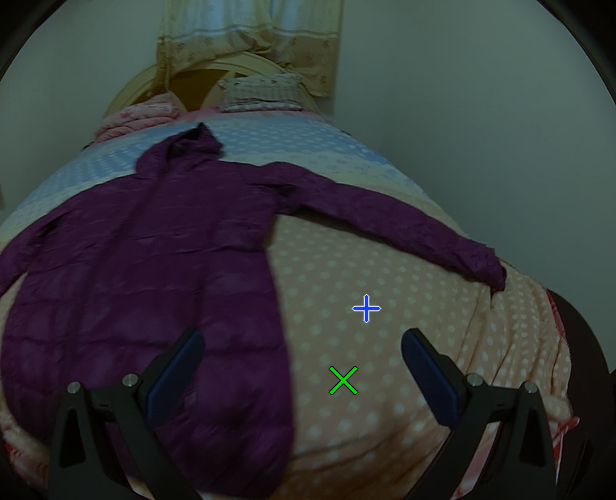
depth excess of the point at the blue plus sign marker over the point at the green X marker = 0.052 m
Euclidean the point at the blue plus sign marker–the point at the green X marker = 0.075 m
